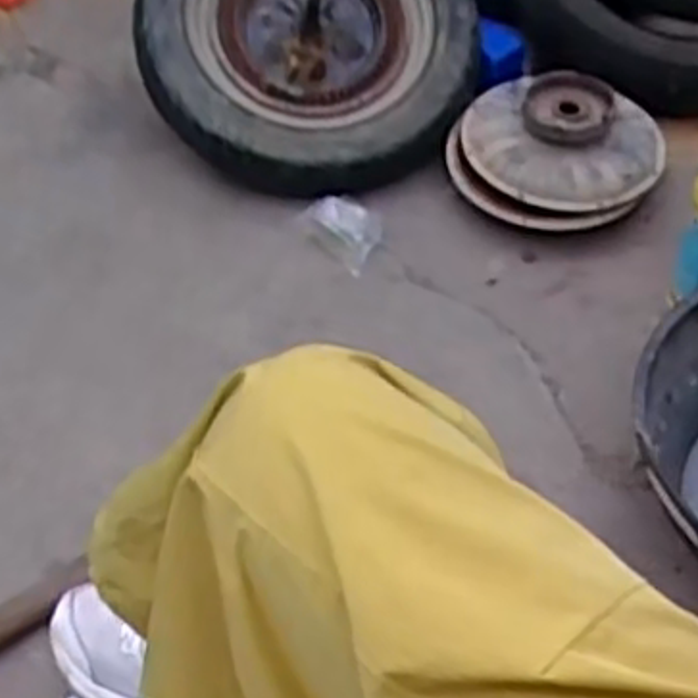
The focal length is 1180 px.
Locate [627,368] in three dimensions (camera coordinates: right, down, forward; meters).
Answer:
(0.260, 0.018, 1.093)

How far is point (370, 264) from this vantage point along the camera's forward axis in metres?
1.192

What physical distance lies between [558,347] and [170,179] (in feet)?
1.465

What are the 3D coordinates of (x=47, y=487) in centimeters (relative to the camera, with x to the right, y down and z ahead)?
(-27.1, 12.5, 106.9)

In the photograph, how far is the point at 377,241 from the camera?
3.949 ft

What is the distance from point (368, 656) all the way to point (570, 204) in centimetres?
82.7

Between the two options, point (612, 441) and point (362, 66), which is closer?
point (612, 441)

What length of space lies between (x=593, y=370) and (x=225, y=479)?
27.33 inches

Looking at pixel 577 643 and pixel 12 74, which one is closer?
pixel 577 643

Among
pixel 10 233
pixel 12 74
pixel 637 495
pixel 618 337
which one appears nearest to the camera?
pixel 637 495

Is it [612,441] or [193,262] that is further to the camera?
[193,262]

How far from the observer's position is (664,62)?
1292 mm

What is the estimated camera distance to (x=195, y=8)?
1.253 metres

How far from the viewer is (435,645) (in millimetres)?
417

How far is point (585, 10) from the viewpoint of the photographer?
4.349ft

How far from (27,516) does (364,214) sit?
17.51 inches

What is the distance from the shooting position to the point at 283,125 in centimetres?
124.6

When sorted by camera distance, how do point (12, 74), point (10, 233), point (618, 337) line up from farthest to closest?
point (12, 74), point (10, 233), point (618, 337)

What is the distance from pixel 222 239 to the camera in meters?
1.208

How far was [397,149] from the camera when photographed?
1.278m

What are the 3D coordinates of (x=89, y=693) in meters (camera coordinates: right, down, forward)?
(-0.192, 0.256, 0.872)

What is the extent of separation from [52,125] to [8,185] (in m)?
0.105

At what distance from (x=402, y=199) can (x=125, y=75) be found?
16.01 inches
